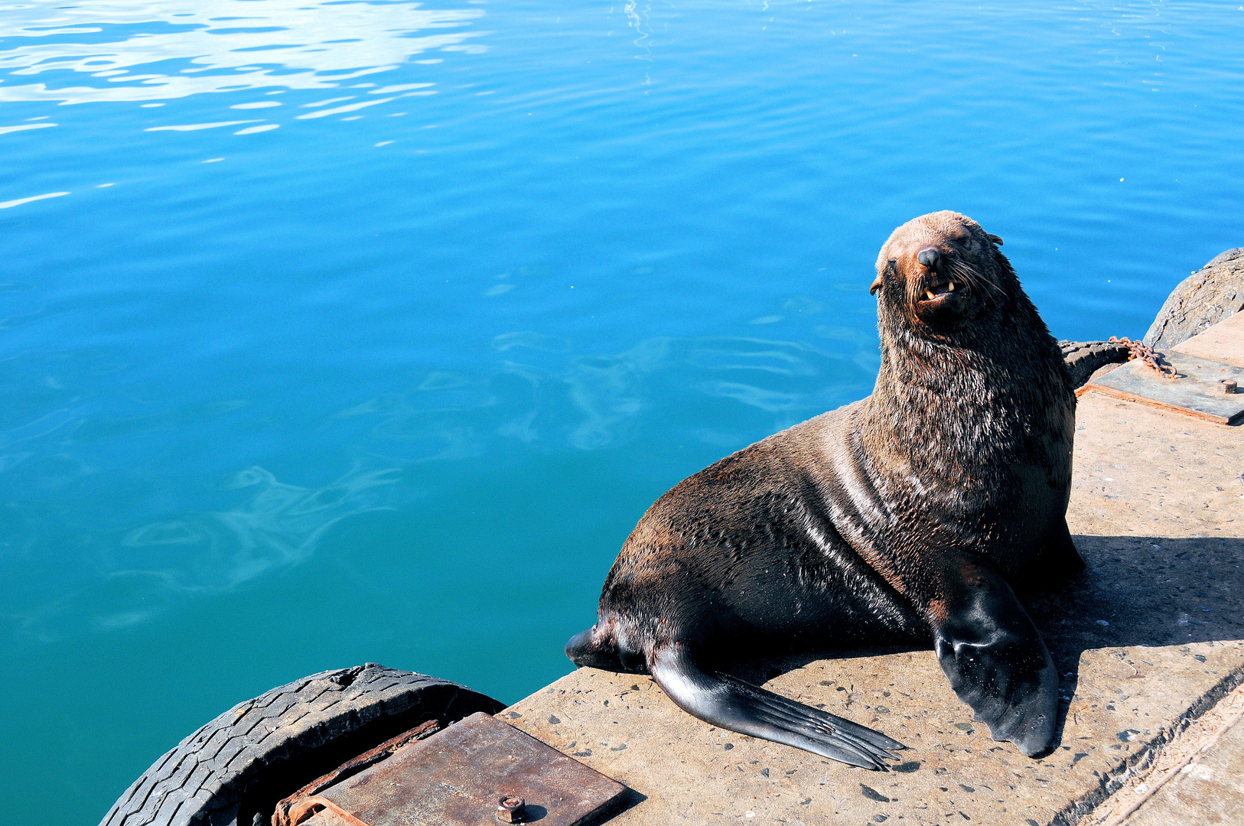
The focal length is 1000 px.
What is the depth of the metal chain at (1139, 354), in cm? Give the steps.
Endpoints: (1109, 337), (1177, 373)
Physical size ~ 38.9 cm
Apparent size = sqrt((1177 - 1109)**2 + (373 - 337)**2) = 77 px
Distance = focal length * physical size / apparent size = 1000 * 38.9 / 77 = 505.2 cm
